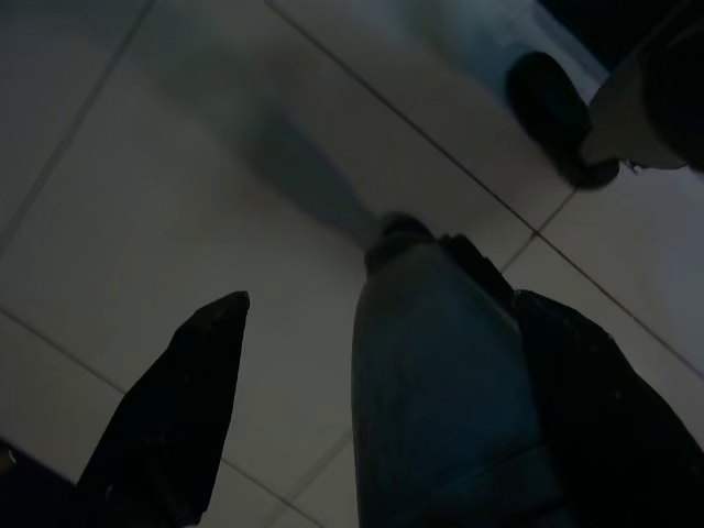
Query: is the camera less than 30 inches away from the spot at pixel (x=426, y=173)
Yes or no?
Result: yes
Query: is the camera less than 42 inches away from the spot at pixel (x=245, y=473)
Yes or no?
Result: yes
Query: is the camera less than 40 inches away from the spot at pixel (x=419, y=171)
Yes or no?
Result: yes
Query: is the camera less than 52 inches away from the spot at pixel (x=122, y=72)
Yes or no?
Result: yes
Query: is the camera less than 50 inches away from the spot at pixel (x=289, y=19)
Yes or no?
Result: yes
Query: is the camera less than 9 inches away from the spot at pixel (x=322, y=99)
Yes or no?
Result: no
